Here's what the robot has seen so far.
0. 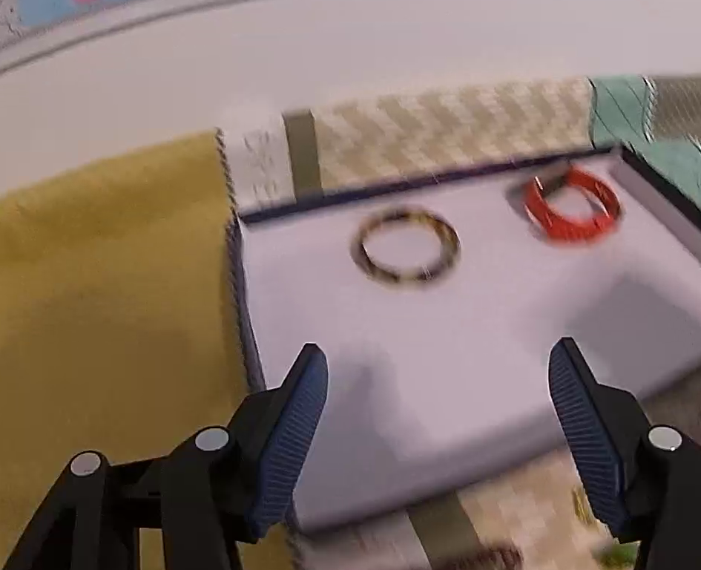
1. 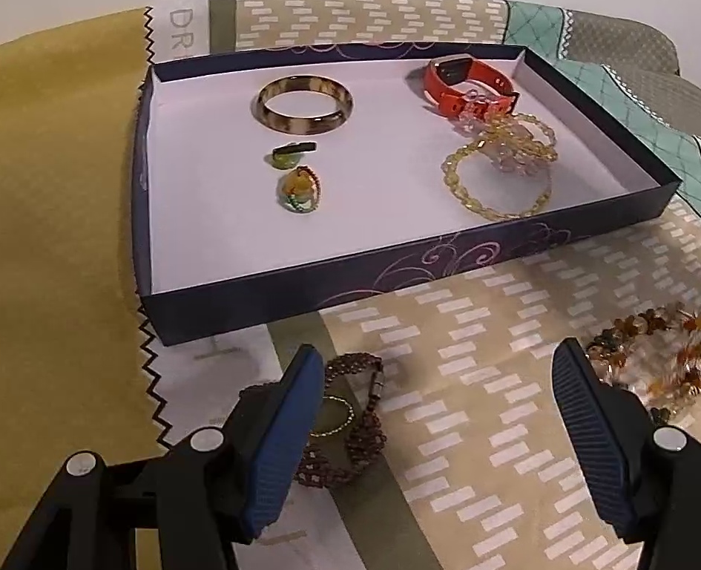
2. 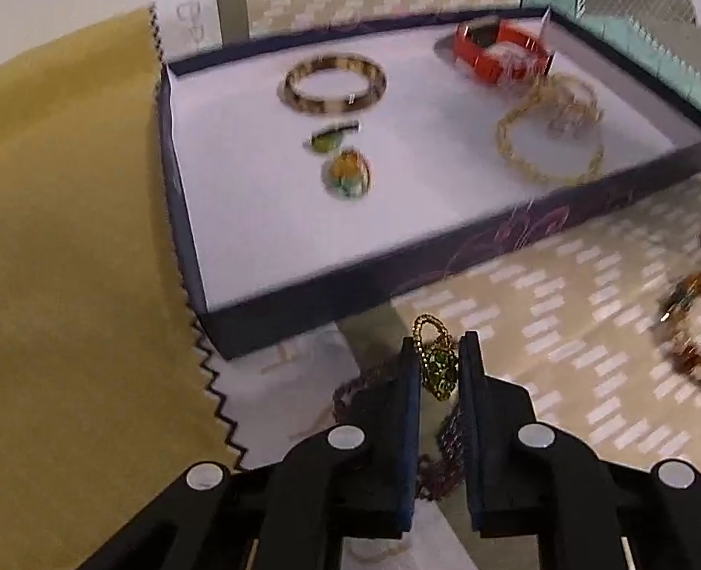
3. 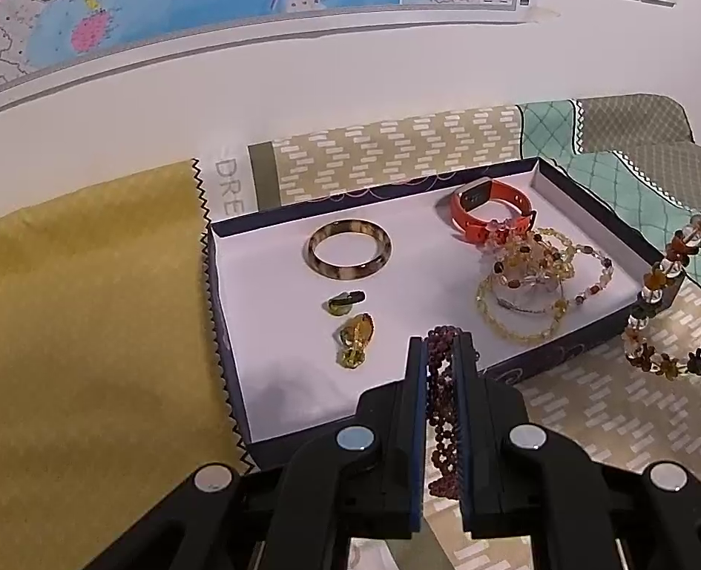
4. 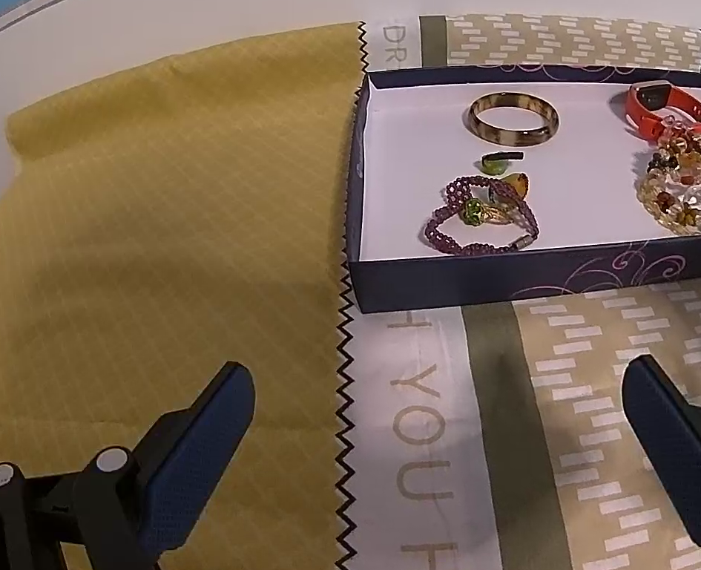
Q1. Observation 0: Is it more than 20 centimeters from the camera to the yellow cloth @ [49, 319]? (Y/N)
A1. Y

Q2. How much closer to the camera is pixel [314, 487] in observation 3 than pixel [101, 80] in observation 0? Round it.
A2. 20 centimeters

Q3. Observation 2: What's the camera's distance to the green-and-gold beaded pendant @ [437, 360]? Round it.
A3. 14 centimeters

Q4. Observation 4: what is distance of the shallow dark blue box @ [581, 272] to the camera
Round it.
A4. 17 centimeters

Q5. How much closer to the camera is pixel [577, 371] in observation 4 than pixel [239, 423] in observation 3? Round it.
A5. 5 centimeters

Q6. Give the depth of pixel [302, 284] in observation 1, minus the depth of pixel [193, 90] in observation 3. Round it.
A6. -18 centimeters

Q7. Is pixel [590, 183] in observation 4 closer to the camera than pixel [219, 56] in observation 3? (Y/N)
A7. Y

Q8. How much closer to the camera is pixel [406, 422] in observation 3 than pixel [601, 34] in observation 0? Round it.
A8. 25 centimeters

